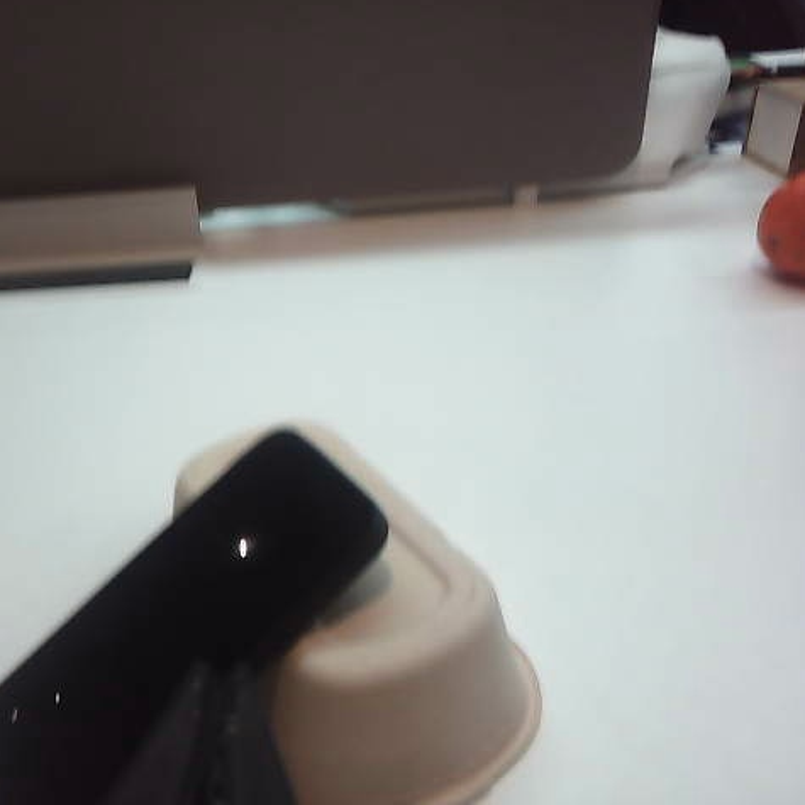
Is the phone @ <253, 560> within a radius of 39 cm around the gripper fingertips? Return JSON.
=> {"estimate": true}
